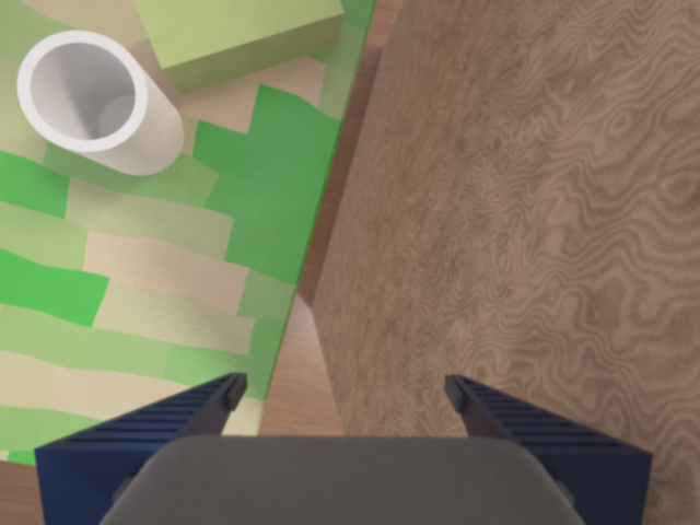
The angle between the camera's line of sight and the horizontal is 81°.
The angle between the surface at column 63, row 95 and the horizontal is 90°.
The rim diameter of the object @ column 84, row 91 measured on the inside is 1.6 inches.
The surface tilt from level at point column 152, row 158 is 89°.
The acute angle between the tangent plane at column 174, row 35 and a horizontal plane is 0°.
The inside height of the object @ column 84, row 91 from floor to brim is 2.1 inches.
